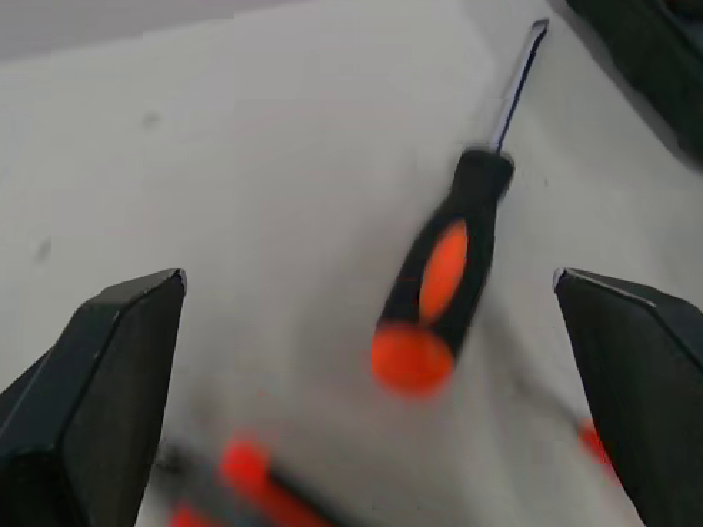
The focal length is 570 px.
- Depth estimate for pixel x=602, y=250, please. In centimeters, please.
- 15.7 centimeters.
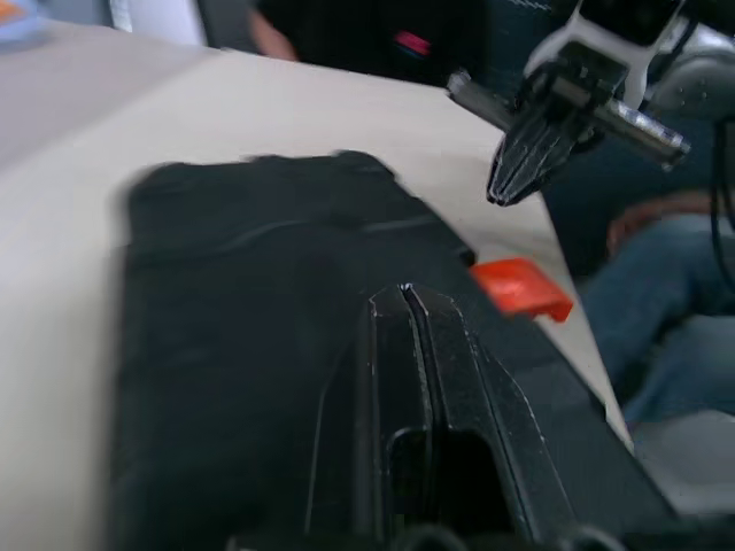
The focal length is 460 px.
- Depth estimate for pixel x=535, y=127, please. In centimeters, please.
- 21.7 centimeters.
